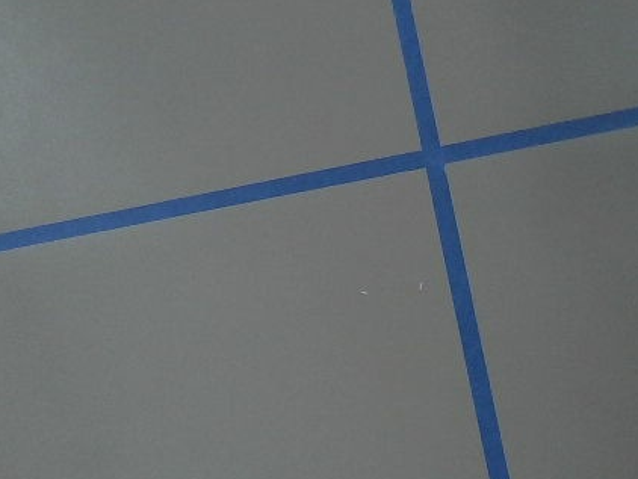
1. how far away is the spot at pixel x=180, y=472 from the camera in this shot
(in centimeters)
About 36.8 centimetres from the camera.
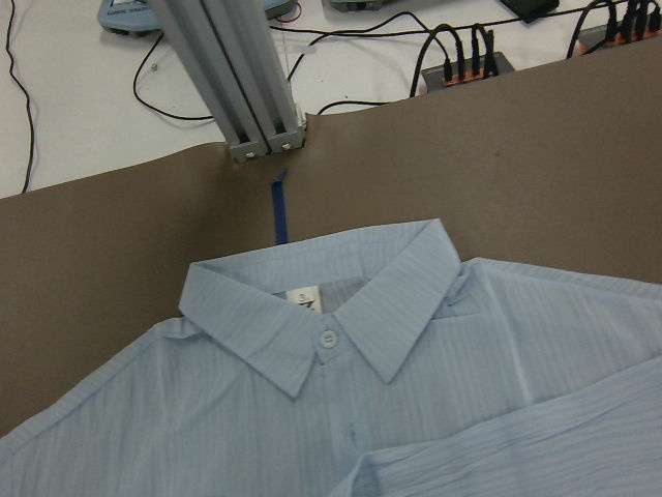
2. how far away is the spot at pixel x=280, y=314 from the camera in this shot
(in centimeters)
About 36.7 centimetres from the camera.
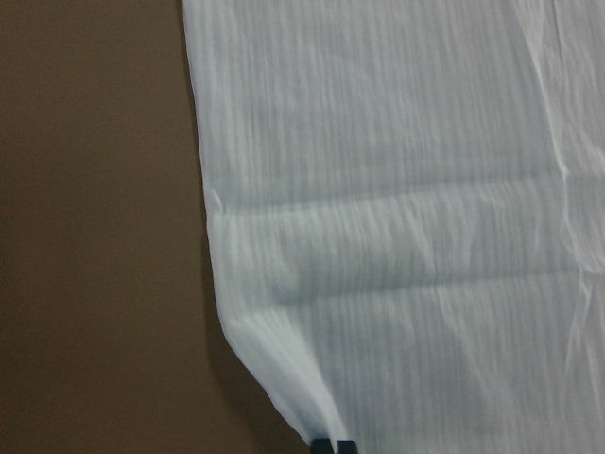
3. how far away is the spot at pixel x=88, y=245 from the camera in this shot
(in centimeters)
About 17.8 centimetres from the camera.
